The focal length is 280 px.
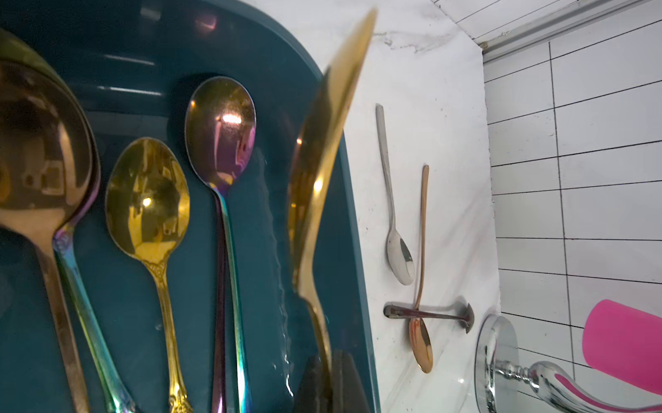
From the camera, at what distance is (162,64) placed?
0.121 m

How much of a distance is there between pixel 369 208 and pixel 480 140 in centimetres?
34.4

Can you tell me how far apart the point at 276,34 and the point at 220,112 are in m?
0.041

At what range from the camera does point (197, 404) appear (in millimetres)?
146

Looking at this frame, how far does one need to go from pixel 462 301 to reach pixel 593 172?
0.303 meters

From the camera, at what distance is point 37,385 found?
0.105 m

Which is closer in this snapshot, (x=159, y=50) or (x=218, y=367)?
(x=159, y=50)

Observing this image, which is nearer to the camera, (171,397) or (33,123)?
(33,123)

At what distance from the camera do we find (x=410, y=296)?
1.018ft

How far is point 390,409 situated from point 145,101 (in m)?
0.306

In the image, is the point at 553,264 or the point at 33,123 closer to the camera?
the point at 33,123

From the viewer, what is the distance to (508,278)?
55.0cm

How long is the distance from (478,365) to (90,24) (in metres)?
0.527

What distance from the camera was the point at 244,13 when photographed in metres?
0.108

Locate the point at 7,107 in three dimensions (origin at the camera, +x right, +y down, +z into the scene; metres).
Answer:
(-0.099, -0.028, 0.084)

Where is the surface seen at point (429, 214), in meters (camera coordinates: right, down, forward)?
(0.121, 0.009, 0.351)

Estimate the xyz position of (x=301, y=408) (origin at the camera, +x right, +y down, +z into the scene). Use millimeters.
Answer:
(-8, 48, 71)

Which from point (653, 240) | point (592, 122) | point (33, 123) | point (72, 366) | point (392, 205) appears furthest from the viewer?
point (592, 122)

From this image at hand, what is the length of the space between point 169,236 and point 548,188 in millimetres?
593

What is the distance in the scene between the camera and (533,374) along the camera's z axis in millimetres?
421

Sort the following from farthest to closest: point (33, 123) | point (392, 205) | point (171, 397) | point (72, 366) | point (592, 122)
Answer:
1. point (592, 122)
2. point (392, 205)
3. point (171, 397)
4. point (72, 366)
5. point (33, 123)

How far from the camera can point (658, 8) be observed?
0.414 m

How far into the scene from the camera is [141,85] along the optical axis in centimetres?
12.8
